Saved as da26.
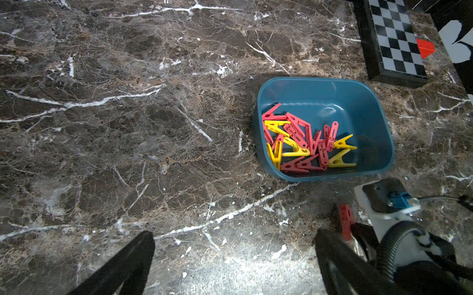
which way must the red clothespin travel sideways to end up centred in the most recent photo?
Left.

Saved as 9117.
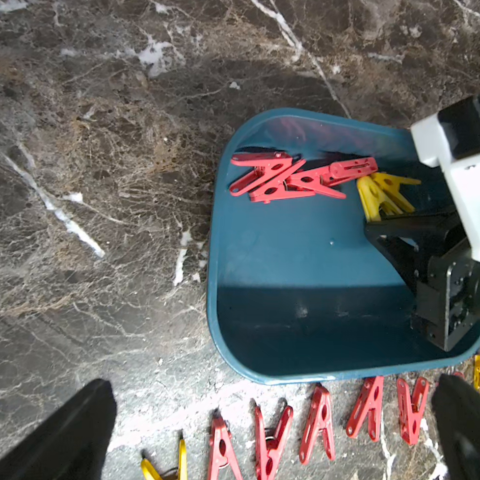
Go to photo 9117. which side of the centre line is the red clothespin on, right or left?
Right.

